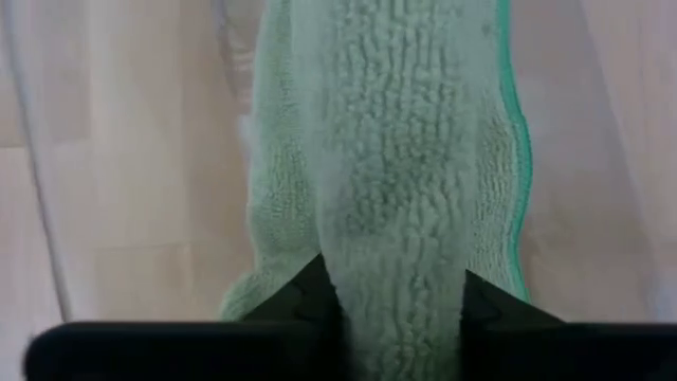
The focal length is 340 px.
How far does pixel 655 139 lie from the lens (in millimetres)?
131

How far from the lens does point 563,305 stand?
0.134 meters

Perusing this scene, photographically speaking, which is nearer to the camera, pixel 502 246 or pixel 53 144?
pixel 502 246

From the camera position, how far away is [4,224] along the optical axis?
0.165 meters

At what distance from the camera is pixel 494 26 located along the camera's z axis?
0.443 feet

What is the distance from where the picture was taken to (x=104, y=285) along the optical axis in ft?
0.519

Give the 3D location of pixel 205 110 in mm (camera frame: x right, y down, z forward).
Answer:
(-60, -37, 153)

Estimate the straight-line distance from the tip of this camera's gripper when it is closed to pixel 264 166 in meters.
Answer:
0.060

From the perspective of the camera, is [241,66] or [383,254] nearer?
[383,254]

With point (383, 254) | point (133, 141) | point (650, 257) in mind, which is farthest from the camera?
point (133, 141)

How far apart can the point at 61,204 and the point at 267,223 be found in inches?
4.13

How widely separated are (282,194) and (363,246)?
2.90 inches

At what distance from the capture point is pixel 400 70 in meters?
0.069

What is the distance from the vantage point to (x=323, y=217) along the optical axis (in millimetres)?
75

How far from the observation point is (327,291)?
2.74 inches

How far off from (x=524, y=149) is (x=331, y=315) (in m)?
0.109

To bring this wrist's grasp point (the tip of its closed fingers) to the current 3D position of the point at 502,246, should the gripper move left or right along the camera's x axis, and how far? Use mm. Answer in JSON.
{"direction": "right", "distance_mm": 53}

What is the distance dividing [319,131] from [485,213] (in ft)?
0.280

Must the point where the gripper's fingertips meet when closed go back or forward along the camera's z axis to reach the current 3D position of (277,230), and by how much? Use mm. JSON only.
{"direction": "forward", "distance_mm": 30}

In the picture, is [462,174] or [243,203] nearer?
[462,174]

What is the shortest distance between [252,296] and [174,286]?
4.0 centimetres

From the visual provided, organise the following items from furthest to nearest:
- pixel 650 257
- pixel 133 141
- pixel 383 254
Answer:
pixel 133 141 → pixel 650 257 → pixel 383 254

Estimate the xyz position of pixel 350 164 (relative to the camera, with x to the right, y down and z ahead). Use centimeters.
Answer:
(0.2, -0.6, 7.0)

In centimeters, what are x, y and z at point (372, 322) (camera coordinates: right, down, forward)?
(0.7, 2.6, 6.9)

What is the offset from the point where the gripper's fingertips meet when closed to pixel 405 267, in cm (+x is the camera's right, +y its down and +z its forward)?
(0.2, -0.4, -4.1)

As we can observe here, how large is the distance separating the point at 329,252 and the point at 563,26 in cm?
13.6

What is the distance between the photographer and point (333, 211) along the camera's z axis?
2.84 inches
